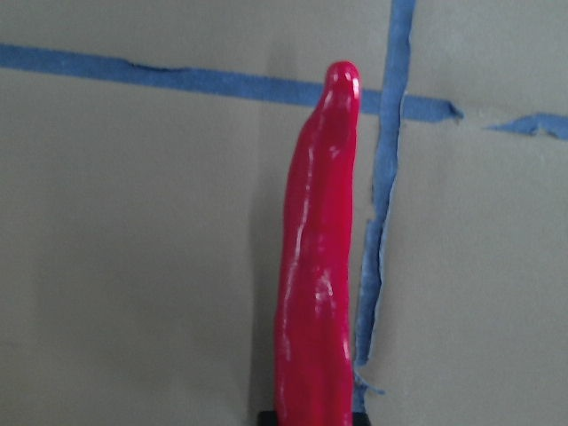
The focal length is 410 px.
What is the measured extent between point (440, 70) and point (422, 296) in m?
0.094

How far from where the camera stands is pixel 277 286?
16.9 centimetres

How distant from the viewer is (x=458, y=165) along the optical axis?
0.561ft

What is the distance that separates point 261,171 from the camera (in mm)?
171

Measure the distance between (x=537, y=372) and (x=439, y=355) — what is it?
1.62 inches

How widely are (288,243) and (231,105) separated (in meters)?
0.064

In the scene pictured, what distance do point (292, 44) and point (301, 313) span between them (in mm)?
109

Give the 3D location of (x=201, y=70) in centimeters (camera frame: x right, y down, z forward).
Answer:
(-3.5, -6.0, 17.2)

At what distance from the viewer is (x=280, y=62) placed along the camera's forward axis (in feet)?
0.565

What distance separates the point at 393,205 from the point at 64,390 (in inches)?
6.12

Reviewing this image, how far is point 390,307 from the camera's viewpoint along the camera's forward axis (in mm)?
169

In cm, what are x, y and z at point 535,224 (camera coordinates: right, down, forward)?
(10.4, 0.4, 17.0)

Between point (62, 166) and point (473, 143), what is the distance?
0.561 ft

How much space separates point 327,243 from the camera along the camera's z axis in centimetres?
15.1

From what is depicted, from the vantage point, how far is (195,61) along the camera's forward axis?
0.172m

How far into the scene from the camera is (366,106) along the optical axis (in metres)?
0.172

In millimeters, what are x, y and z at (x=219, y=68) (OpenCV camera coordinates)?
(-27, -61, 172)

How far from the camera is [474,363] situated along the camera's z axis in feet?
0.553
